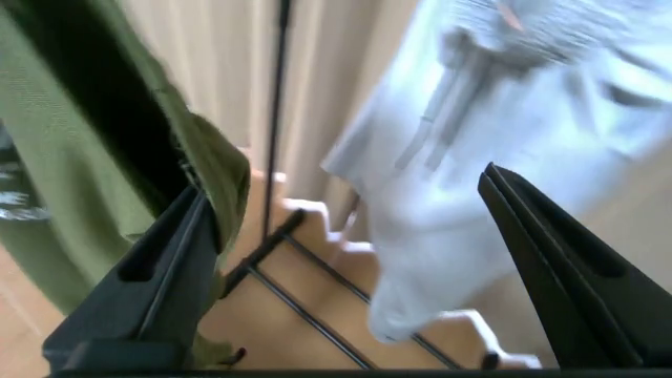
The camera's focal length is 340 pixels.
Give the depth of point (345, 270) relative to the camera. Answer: 46.4 inches
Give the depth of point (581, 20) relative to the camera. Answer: 8.9 inches
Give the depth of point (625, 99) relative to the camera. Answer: 8.7 inches
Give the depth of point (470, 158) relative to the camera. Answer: 14.8 inches
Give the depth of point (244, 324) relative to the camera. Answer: 40.3 inches
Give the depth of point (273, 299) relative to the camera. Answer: 42.4 inches
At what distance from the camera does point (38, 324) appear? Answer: 35.9 inches
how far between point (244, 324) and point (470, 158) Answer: 35.0 inches
